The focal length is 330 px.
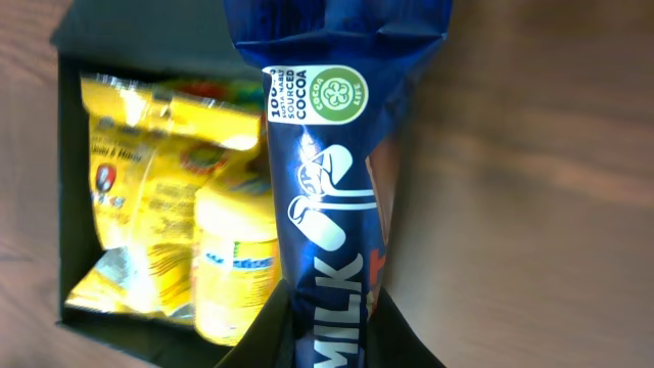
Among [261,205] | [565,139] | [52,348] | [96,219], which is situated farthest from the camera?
[52,348]

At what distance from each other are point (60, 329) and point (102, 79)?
29.8 cm

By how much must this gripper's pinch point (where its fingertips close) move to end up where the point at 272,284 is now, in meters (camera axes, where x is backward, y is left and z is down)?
(-0.079, 0.027, 0.019)

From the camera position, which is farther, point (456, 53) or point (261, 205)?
point (456, 53)

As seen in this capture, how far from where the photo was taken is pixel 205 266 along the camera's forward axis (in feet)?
0.585

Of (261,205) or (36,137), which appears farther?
(36,137)

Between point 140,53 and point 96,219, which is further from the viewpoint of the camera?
point 96,219

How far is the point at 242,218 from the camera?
16.9 cm

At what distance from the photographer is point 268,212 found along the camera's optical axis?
170 mm

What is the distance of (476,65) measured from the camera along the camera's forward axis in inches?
7.89

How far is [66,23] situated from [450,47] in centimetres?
22.7

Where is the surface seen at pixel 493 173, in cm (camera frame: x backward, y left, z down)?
(-20.6, -10.5, -0.6)

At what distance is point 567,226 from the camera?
0.197 meters

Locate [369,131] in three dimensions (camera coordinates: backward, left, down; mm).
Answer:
(-65, -9, -10)

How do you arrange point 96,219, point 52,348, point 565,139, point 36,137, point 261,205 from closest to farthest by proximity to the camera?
point 261,205
point 565,139
point 96,219
point 36,137
point 52,348

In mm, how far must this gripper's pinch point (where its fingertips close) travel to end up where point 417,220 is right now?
143

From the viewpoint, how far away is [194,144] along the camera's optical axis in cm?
20.5

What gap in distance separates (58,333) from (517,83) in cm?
47.7

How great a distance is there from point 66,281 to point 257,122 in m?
0.175

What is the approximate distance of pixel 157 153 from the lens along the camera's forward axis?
0.202 meters

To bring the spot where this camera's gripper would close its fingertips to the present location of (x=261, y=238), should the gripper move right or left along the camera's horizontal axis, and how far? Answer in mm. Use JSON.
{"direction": "left", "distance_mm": 32}

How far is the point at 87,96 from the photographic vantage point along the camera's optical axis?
0.670 ft

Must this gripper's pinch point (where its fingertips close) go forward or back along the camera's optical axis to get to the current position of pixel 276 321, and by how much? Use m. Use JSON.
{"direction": "back", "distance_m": 0.025}

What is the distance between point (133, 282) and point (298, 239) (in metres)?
0.189

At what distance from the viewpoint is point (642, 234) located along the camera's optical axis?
18.7 centimetres

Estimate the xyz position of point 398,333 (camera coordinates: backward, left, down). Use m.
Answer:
(-0.065, -0.015, 0.030)

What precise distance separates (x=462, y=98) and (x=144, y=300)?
0.778ft
